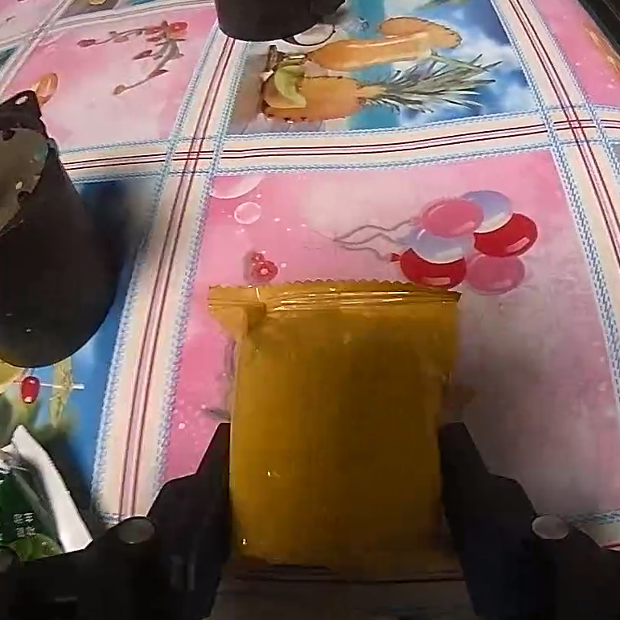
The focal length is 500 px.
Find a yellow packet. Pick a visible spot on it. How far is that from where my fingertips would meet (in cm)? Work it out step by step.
Where the fingertips would meet: pixel (341, 444), depth ≈ 12.9 cm
Yellow packet: pixel (338, 422), depth ≈ 10.0 cm
Ahead = object depth − fingertip depth = 10.0 − 12.9 = -2.9 cm
Right of the fingertips ≈ -0.1 cm
Down from the fingertips ≈ -1.3 cm
Straight-line distance = √(ahead² + right² + down²) = √((-2.9)² + (-0.1)² + (-1.3)²) = 3.2 cm
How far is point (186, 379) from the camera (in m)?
0.141
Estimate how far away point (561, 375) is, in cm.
12.7
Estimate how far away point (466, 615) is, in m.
0.105
